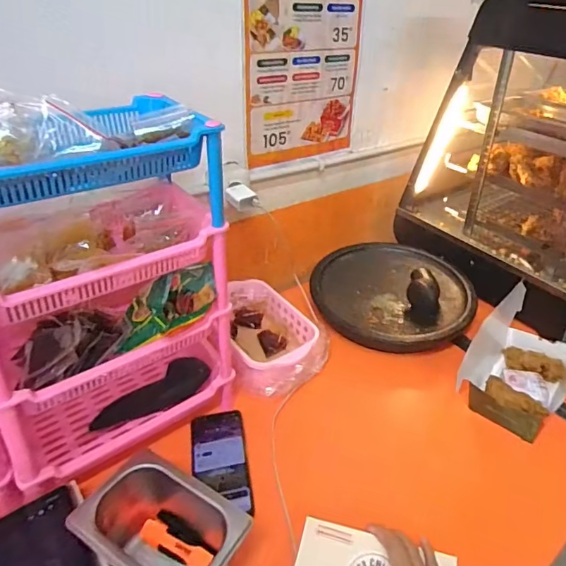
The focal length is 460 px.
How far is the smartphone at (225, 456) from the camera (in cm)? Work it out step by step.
Opposite edges: (235, 410), (248, 514)
Actual size parallel to the image plane ≈ 15.4 cm
Apparent size = sqrt((248 - 235)^2 + (514 - 410)^2) = 105 px
Distance = focal length * actual size / apparent size = 460 * 15.4 / 105 = 67.5 cm
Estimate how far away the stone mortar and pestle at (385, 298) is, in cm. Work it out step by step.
Opposite edges: (309, 279), (475, 315)
Actual size parallel to the image plane ≈ 36.9 cm
Apparent size = sqrt((475 - 309)^2 + (315 - 279)^2) = 170 px
Distance = focal length * actual size / apparent size = 460 * 36.9 / 170 = 99.8 cm
